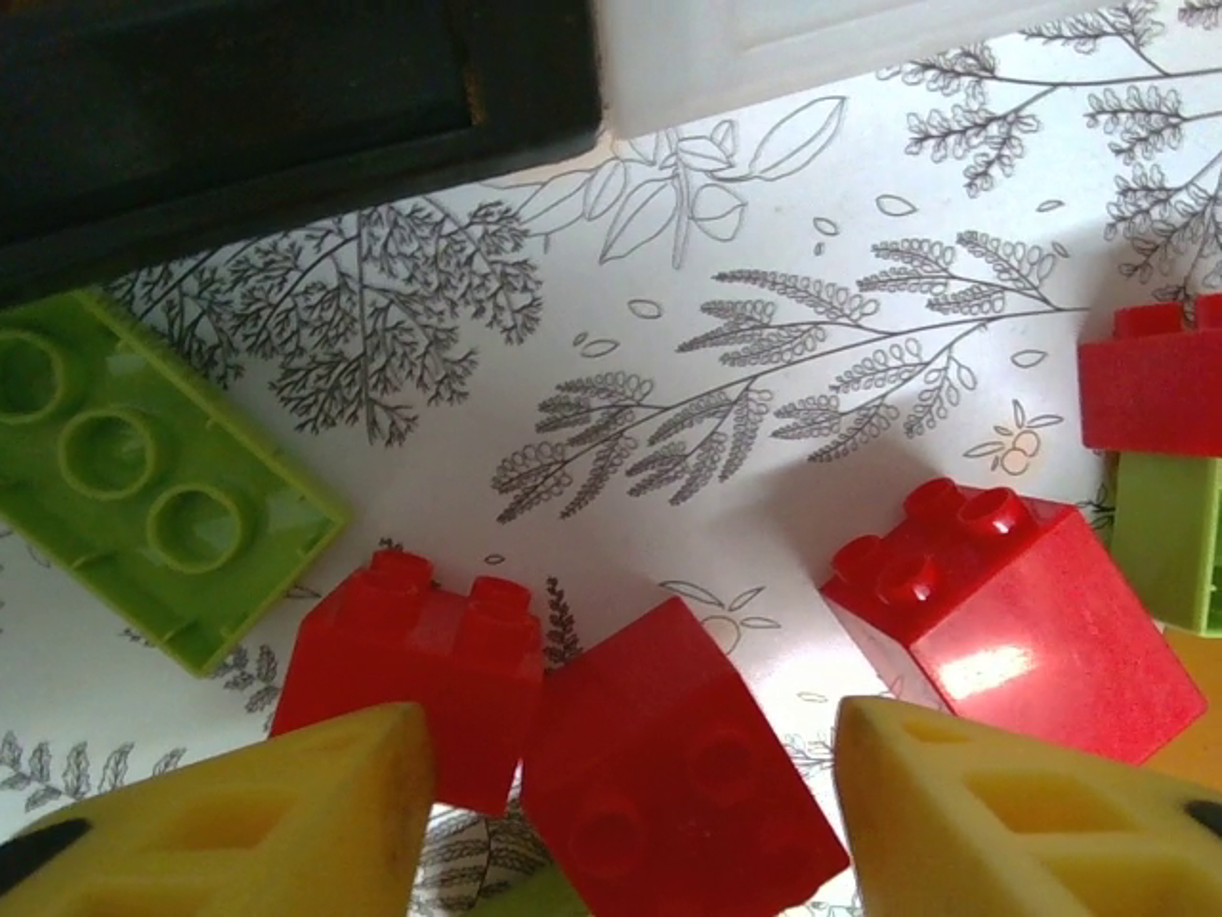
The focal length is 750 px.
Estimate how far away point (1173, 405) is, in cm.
11.7
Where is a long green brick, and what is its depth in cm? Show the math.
Pixel: (138, 478)
Edge pixels: (53, 556), (205, 382)
Span in the image = √((205 - 53)² + (556 - 382)²) = 231 px
Physical span ≈ 3.2 cm
Depth = focal length × physical span / span in the image = 750 × 3.2 / 231 = 10.4 cm
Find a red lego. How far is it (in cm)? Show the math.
Pixel: (669, 801)
Edge pixels: (557, 863), (771, 729)
Span in the image = √((771 - 557)² + (863 - 729)²) = 252 px
Physical span ≈ 3.1 cm
Depth = focal length × physical span / span in the image = 750 × 3.1 / 252 = 9.2 cm
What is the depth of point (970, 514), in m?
0.110
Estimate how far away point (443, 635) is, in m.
0.107
